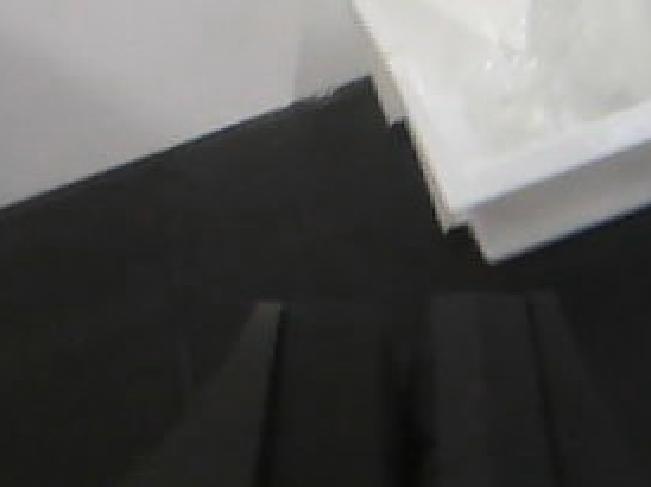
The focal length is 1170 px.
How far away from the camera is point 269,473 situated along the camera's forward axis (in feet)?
0.306

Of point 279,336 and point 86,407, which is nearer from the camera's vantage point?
point 279,336

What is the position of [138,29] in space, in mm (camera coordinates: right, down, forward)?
(-124, -142, 776)

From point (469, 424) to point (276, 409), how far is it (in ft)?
0.053

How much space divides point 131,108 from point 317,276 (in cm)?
23.8

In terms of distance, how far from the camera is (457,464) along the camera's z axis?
93mm

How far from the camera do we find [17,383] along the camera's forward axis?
0.650 metres

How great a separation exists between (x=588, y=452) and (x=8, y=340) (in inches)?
24.46

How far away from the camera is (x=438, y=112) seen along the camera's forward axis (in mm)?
554

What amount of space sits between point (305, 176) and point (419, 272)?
14.6cm

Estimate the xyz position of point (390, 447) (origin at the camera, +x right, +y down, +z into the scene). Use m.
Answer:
(0.005, 0.016, 0.098)

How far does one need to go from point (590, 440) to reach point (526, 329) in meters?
0.018

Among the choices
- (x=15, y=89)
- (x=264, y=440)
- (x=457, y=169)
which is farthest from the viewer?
(x=15, y=89)

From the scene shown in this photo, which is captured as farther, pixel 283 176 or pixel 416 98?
pixel 283 176

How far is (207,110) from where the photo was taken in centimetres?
81.3

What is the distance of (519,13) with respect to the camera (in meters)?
0.732

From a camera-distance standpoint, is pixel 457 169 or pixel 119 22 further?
pixel 119 22

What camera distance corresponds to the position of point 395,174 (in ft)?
2.268

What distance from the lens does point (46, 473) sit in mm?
582

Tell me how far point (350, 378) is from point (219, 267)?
0.569 m

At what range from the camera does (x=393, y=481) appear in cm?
9.4

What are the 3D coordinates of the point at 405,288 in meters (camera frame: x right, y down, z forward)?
(0.041, 0.023, 0.598)

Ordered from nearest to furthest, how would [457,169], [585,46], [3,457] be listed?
[457,169], [3,457], [585,46]
